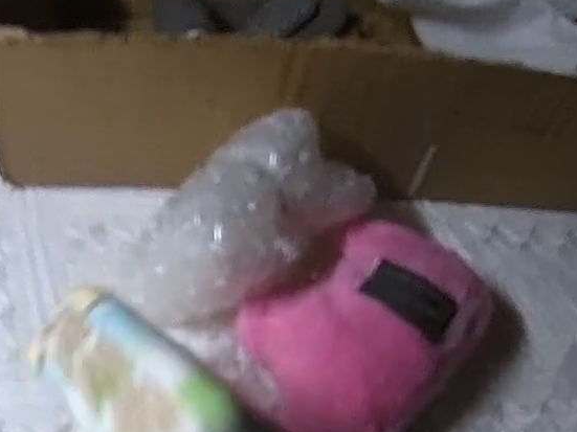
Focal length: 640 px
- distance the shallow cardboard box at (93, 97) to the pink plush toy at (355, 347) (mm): 103
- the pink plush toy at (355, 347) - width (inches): 1.7
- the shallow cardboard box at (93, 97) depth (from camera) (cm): 17.9
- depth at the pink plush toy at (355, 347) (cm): 15.2
